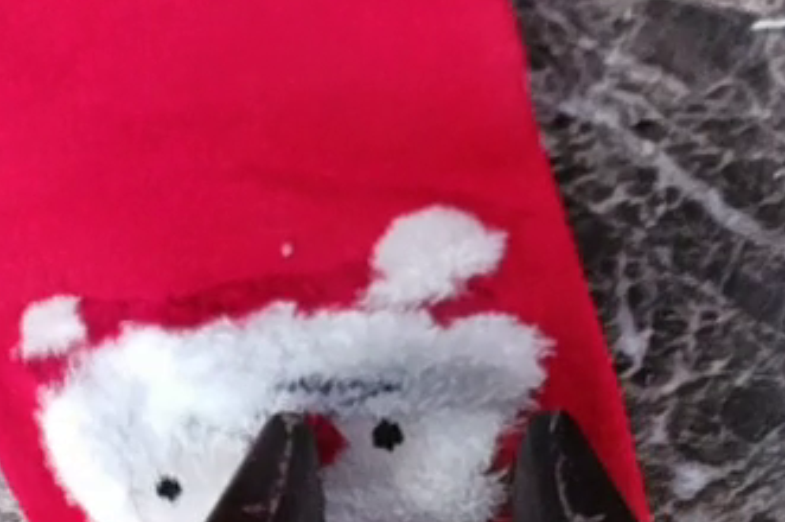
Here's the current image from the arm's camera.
If the red sock at pixel (186, 69) tows the white fluffy tuft at pixel (432, 252) behind it, which way is the pair heading in the image, left or right?

left

From which side should air be blown at the red sock at pixel (186, 69) to move it away from the photo's middle, left or right?

right

Which one, the small white tuft at pixel (53, 330) or the white fluffy tuft at pixel (432, 252), is not the leftmost of the two?

the white fluffy tuft

Seen from the camera, would moving leftward make the gripper's sideways miss of the small white tuft at pixel (53, 330) worse?

no

